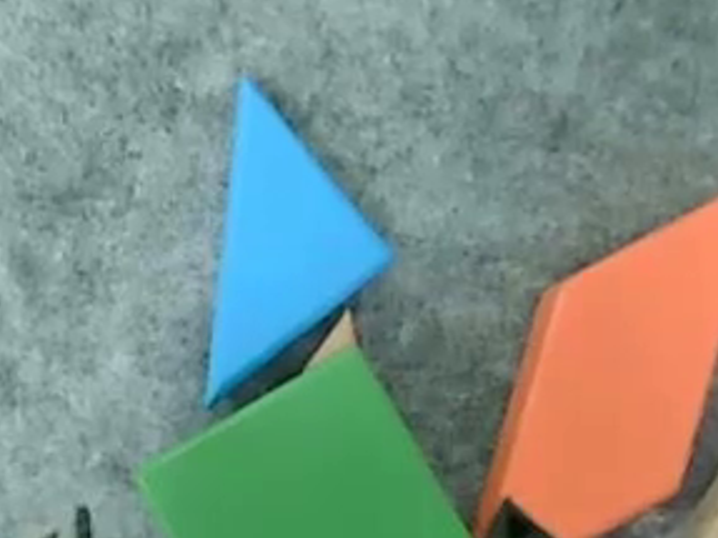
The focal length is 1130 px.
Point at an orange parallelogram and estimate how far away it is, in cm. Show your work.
Location: (629, 361)
Edges: (531, 331), (712, 387)
Span in pixels = √((712 − 531)² + (387 − 331)²) = 189 px
Actual span ≈ 2.4 cm
Depth = focal length × actual span ÷ span in pixels = 1130 × 2.4 ÷ 189 = 14.3 cm
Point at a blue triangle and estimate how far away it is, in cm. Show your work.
Location: (281, 243)
Edges: (220, 242), (389, 262)
Span in pixels = √((389 − 220)² + (262 − 242)²) = 170 px
Actual span ≈ 2.2 cm
Depth = focal length × actual span ÷ span in pixels = 1130 × 2.2 ÷ 170 = 14.6 cm
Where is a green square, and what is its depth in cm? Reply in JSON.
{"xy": [308, 516], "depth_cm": 13.9}
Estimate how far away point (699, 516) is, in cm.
15.8
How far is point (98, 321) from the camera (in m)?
0.153
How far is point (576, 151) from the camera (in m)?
0.157
